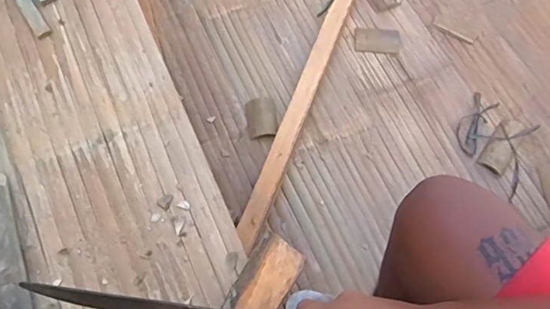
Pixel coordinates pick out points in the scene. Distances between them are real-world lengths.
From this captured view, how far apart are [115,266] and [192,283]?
94 millimetres

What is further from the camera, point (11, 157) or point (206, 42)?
point (206, 42)

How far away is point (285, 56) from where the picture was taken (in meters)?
1.236

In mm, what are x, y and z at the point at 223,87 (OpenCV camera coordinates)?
(-134, -171, 1201)

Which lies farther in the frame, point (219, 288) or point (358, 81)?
point (358, 81)

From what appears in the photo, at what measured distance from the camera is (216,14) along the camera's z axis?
50.57 inches

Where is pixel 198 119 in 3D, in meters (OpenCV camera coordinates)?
(-0.189, -0.085, 1.151)

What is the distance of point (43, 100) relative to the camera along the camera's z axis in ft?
2.067

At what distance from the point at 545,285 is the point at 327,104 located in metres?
0.803

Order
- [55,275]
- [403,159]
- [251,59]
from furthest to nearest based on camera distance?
1. [251,59]
2. [403,159]
3. [55,275]

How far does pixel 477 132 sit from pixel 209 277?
33.15 inches

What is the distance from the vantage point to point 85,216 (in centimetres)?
56.6

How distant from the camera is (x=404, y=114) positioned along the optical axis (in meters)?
1.166

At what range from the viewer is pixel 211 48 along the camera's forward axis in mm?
1253

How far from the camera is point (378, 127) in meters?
1.149

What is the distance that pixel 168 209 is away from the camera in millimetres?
571

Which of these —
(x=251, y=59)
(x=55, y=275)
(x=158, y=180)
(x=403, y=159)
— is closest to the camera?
(x=55, y=275)

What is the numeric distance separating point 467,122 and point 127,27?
822 mm

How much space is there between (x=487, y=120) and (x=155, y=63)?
858 millimetres

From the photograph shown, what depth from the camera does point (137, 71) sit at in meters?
0.655

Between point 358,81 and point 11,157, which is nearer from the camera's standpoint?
point 11,157

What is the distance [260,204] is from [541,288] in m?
0.655

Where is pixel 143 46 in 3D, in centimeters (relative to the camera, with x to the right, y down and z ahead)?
(-18.9, -15.5, 67.4)
